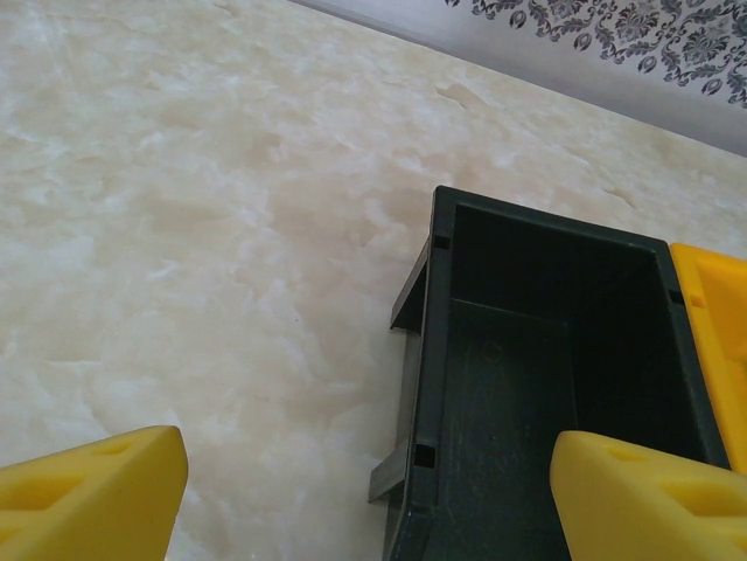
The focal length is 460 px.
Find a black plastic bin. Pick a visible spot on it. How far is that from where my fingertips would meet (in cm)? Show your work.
Where the fingertips would meet: pixel (369, 452), depth ≈ 9.4 cm
Black plastic bin: pixel (545, 324), depth ≈ 27.9 cm
Ahead = object depth - fingertip depth = 27.9 - 9.4 = 18.5 cm
Right of the fingertips ≈ 10.9 cm
Down from the fingertips ≈ -1.0 cm
Total distance = √(ahead² + right² + down²) = √(18.5² + 10.9² + (-1.0)²) = 21.5 cm
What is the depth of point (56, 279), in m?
0.240
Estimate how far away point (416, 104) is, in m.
0.374
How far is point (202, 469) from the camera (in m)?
0.206
